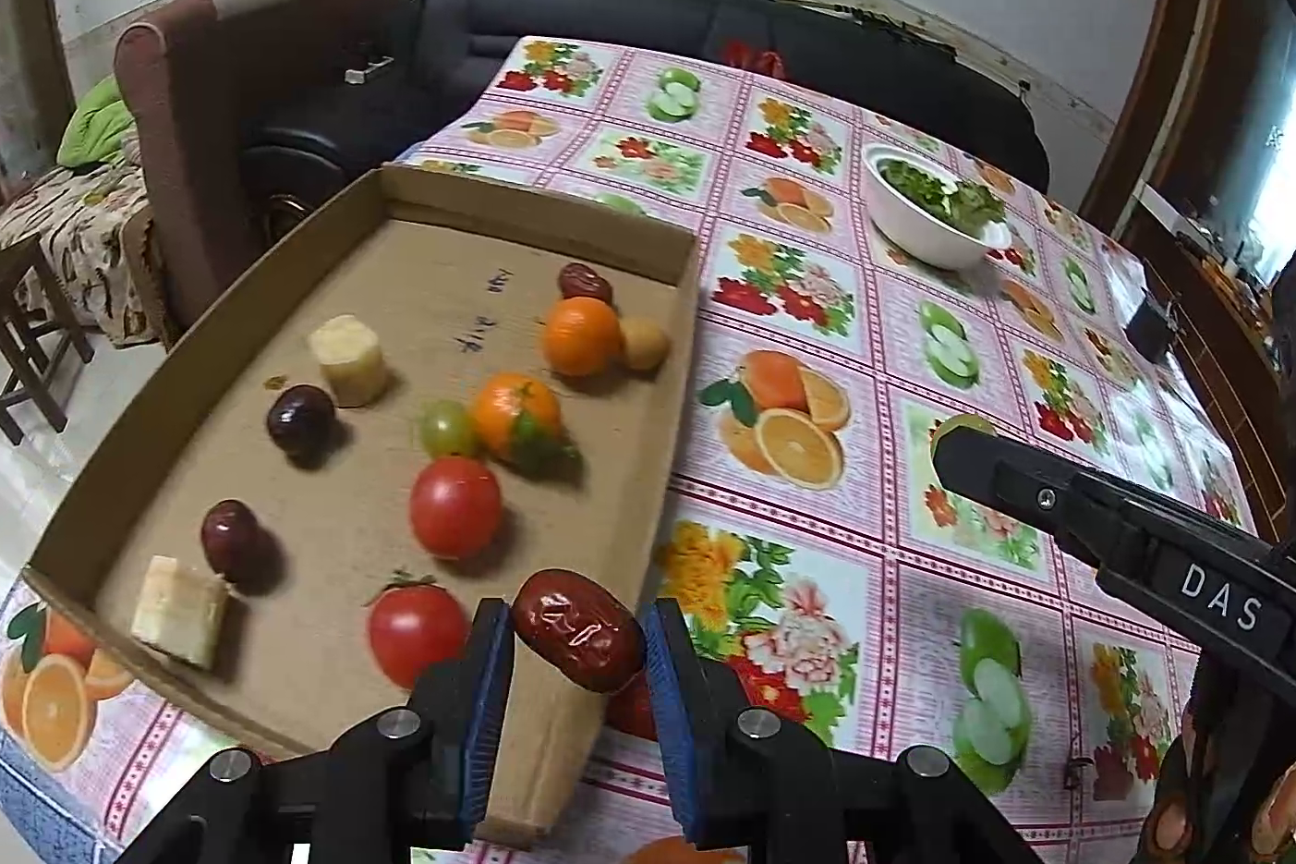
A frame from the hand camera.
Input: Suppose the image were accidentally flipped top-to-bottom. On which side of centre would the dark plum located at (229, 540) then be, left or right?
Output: left
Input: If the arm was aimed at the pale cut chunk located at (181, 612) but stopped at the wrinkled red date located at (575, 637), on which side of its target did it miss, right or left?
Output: right
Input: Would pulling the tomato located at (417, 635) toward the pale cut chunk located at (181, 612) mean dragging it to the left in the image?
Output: yes
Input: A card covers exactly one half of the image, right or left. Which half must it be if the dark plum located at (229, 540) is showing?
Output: right
